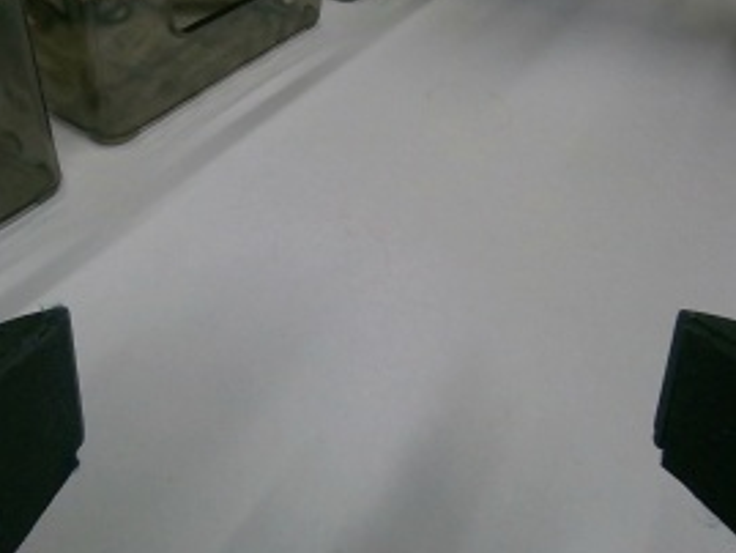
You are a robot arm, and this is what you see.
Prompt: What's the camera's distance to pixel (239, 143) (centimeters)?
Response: 23.6cm

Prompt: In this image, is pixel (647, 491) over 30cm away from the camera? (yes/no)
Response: No

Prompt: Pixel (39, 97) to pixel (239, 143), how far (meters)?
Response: 0.079m

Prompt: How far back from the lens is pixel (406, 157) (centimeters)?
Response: 24.9cm

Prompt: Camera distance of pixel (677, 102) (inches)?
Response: 12.7in

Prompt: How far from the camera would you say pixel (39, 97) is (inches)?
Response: 6.8in

